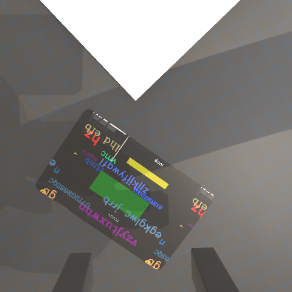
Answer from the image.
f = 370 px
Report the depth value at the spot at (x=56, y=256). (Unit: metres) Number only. 0.213
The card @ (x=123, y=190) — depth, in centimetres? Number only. 20.7
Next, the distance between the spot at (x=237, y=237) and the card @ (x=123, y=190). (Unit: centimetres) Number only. 6.9
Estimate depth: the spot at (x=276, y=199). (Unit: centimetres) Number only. 20.9
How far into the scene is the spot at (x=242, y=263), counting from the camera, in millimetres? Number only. 215
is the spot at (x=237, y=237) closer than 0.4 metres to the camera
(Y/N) Y
